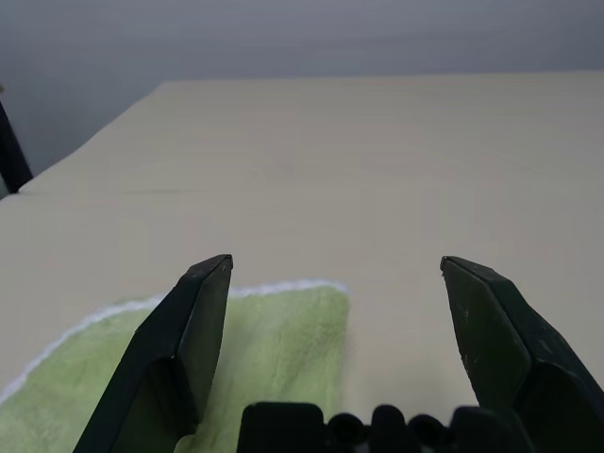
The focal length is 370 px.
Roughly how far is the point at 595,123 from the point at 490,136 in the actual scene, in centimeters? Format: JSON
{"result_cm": 19.2}

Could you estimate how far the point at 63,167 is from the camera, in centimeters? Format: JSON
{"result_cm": 47.4}

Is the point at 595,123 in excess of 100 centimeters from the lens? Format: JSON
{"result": false}

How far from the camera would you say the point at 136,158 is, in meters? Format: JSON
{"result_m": 0.495}

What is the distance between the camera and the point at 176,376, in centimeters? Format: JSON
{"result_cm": 7.9}

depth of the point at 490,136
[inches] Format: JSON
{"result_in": 20.9}

